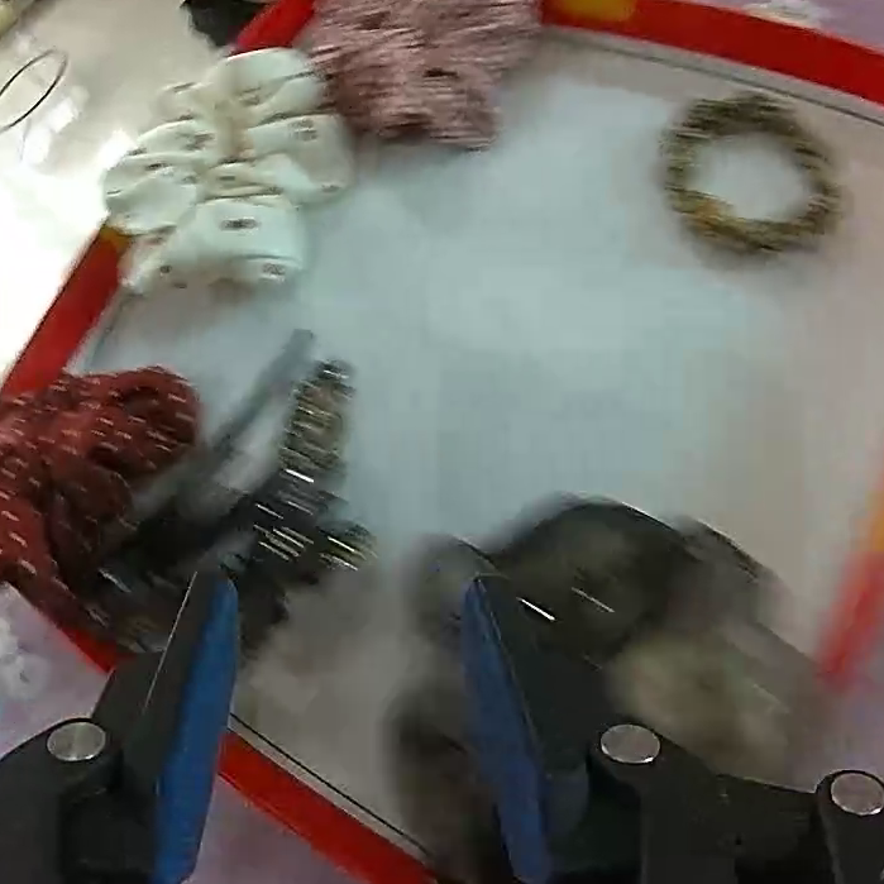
(1) Would cropping away the left half of the photo leave the white scrunchie at 220,189 in it?
Solution: No
(2) In a camera coordinate system whose z axis points into the scene, would the white scrunchie at 220,189 sit at a higher z than the blurred grey scrunchie at 625,593?
Solution: Yes
(3) If the dark red dotted scrunchie at 56,467 slid into the red striped scrunchie at 423,56, which way would the red striped scrunchie at 423,56 get knocked from the camera's view, left or right?
Solution: Right
(4) Which half of the frame is the better place to drop a tool that must not touch the dark red dotted scrunchie at 56,467, left or right?
Solution: Right
(5) Taking horizontal pixel position as a number rising toward the right, does the blurred grey scrunchie at 625,593 score higher than the red striped scrunchie at 423,56?
Solution: Yes
